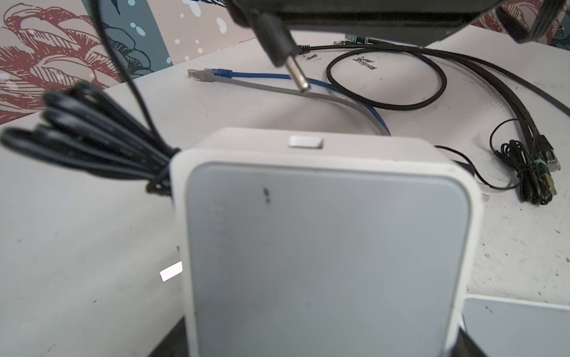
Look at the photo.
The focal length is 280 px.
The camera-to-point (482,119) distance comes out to 0.324 metres.
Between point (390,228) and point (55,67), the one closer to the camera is point (390,228).
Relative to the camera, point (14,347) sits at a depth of 0.213 metres.
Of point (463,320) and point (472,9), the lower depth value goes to point (472,9).
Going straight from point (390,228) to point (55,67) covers 0.544 metres.
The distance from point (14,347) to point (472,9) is 0.307 metres.
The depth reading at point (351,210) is 0.061 metres.
